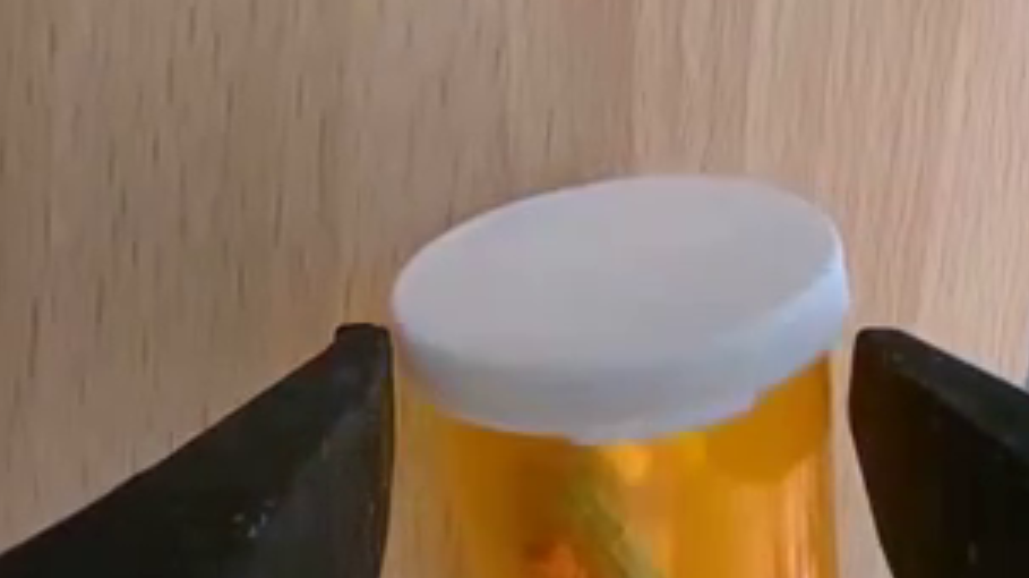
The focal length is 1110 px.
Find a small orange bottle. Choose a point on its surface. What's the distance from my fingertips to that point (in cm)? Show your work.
Where the fingertips would meet: pixel (644, 366), depth ≈ 10.9 cm
Small orange bottle: pixel (623, 311), depth ≈ 10.9 cm
Ahead = object depth − fingertip depth = 10.9 − 10.9 = 0.0 cm
Right of the fingertips ≈ -0.2 cm
Down from the fingertips ≈ -0.5 cm
Total distance = √(ahead² + right² + down²) = √(0.0² + (-0.2)² + (-0.5)²) = 0.5 cm
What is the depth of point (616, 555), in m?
0.106
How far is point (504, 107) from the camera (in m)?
0.130
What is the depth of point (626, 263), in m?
0.117
